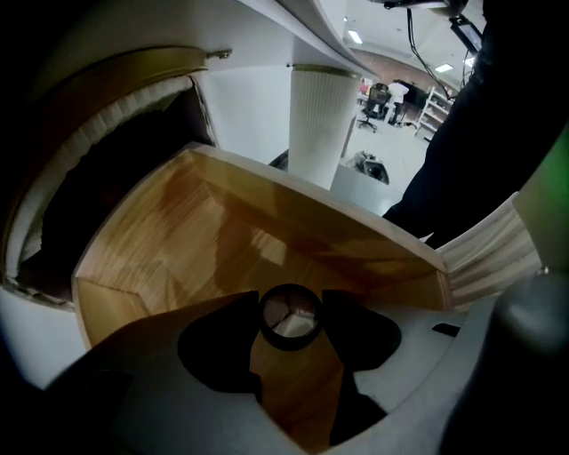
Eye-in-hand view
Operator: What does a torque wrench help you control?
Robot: It helps you control how tightly a bolt or nut is fastened.
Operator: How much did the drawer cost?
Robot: I can't tell the drawer's price from a photo.
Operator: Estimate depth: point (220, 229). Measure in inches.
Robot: 7.1
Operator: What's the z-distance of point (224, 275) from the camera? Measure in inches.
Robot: 5.9
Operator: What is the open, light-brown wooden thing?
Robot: It is an open drawer with a wood-grain interior.
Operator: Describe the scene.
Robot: A wrist camera looks down past dark gripper fingers into an open wooden drawer in white furniture with fluted surfaces. A round, dark-rimmed object appears between the fingers. Behind it is a bright room with an office chair and white shelves.
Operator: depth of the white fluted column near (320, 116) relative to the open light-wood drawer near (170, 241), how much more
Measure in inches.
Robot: 10.2
